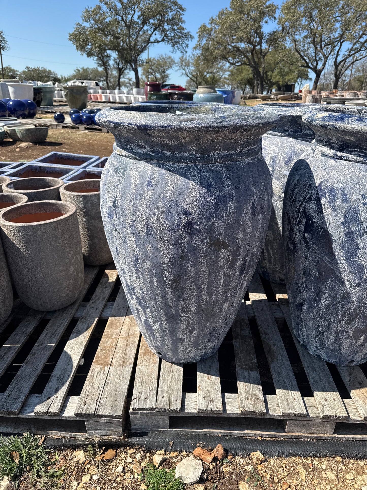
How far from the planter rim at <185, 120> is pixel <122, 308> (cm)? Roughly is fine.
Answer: Around 98 cm
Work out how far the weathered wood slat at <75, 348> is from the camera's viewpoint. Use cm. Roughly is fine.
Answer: Around 163 cm
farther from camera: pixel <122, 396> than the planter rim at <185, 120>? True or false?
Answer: True
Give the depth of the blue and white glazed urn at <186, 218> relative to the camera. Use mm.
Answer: Around 1213 mm
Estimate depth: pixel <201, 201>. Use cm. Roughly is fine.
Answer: Around 121 cm
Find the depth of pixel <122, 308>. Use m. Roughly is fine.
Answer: Around 1.84 m
